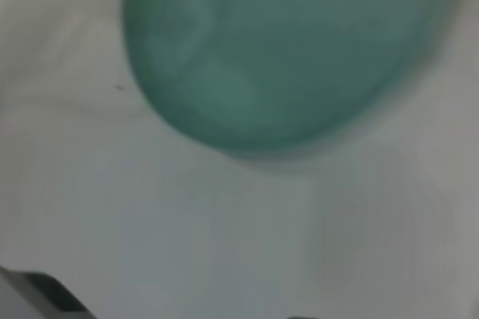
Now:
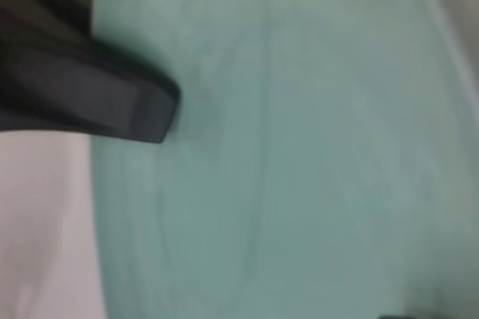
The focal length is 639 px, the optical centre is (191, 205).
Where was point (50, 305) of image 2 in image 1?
[20, 212]
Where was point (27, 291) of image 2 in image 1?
out of view
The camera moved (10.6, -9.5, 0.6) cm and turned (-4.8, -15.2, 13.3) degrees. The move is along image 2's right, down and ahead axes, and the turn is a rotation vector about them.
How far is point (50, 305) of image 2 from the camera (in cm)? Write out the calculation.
In image 1: (20, 212)
Lens distortion: small
Without the rotation = (20, 212) rotated by (4.8, 15.2, -13.3) degrees = (192, 178)
Parallax in x = 192 - 50 = 142 px
Pixels from centre = 192 - 191 = 1 px
Depth = (focal length × move right - pixels from centre × move ahead) / parallax = (639 × 10.6 - 1 × 0.6) / 142 = (6773.4 - 0.6) / 142 = 6772.8 / 142 = 47.7 cm
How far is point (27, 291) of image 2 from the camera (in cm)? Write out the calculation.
In image 1: out of view, so can't triangulate
Estimated depth ≈ 49.9 cm
